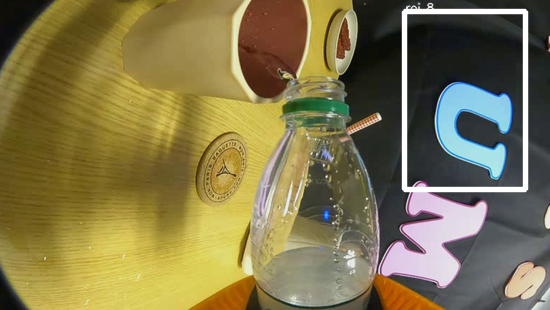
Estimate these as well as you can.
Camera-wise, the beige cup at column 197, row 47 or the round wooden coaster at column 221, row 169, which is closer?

The beige cup

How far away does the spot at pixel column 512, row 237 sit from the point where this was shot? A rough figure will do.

About 44 cm

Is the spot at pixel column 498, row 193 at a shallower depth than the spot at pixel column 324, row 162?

No

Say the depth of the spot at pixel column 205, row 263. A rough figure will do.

About 29 cm

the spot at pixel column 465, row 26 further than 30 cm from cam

Yes

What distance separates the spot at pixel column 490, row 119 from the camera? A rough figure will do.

About 52 cm

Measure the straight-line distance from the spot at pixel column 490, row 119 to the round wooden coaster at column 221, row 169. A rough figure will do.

About 82 cm

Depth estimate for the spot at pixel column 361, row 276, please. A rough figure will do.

About 8 cm

